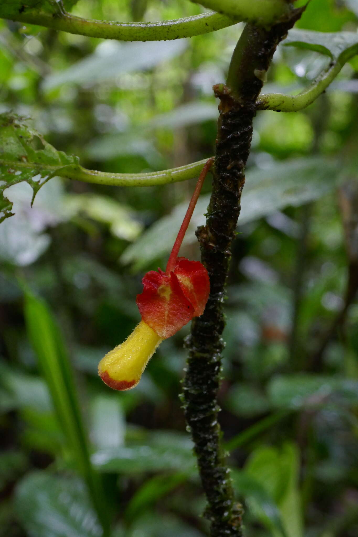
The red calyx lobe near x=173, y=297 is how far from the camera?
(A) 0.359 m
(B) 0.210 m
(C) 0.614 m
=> B
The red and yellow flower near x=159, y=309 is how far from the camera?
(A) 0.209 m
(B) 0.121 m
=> A
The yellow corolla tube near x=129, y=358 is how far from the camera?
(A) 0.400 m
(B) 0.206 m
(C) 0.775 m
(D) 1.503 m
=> B
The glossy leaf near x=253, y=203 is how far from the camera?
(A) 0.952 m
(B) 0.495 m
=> B
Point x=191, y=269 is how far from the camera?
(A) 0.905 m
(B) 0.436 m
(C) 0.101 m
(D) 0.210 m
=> D
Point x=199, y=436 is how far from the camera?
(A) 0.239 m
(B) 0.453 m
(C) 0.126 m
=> A
